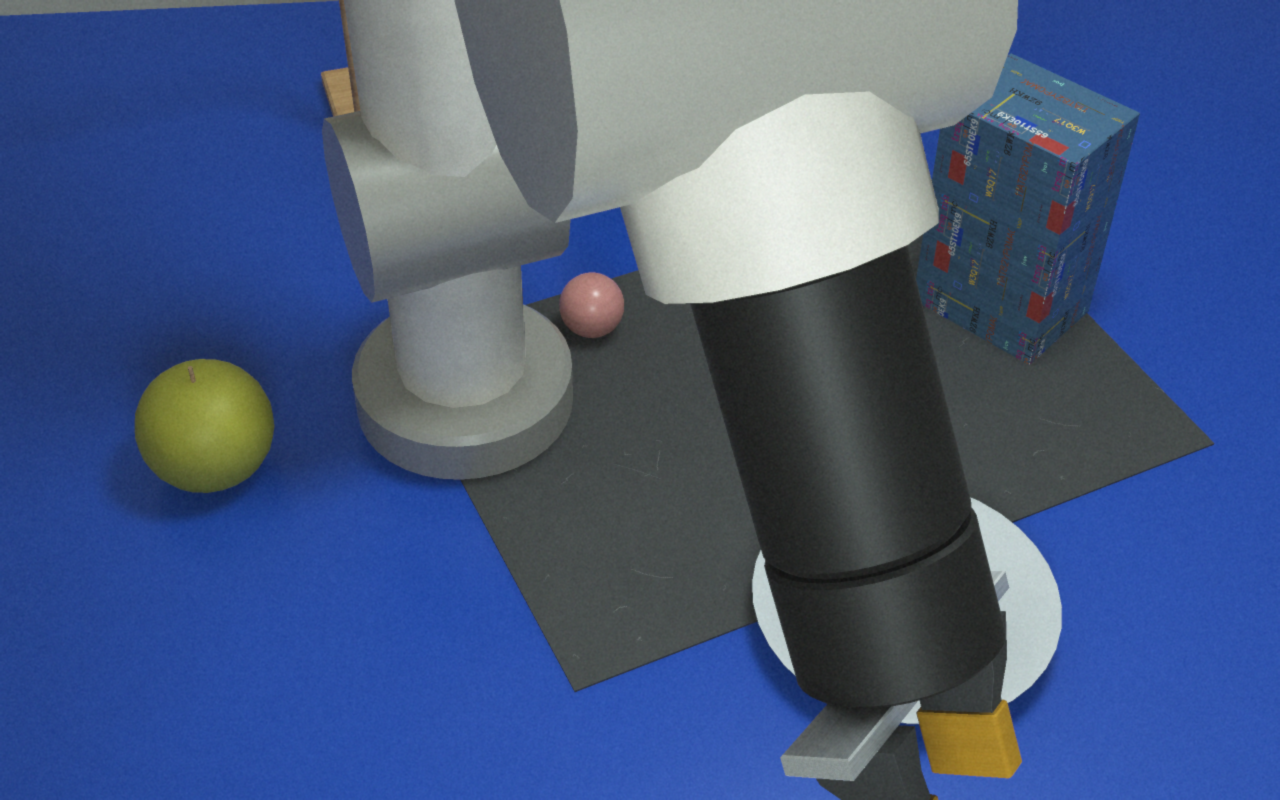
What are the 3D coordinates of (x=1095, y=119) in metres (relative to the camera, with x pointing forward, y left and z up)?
(0.952, -0.255, 0.157)

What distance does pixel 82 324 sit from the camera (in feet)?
3.461

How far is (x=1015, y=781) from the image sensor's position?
0.827 meters

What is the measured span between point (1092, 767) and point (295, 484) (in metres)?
0.456

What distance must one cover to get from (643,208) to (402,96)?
0.447 metres

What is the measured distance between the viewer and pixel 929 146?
1.188 meters

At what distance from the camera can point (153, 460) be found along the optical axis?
0.921 m

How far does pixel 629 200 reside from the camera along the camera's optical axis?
1.284ft

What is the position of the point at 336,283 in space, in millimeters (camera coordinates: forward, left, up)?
(1083, 194, 74)

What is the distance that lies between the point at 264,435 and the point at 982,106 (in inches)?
17.40

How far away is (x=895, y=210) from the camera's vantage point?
0.386 metres

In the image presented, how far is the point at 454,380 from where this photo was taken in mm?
939

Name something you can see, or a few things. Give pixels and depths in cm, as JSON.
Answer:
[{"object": "box", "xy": [1024, 209], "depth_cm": 96.6}]

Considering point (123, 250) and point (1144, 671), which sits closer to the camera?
point (1144, 671)

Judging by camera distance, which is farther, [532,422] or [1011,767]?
[532,422]

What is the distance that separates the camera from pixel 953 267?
3.382ft

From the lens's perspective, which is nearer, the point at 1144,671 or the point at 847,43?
the point at 847,43

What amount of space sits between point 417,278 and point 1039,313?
37.5 centimetres
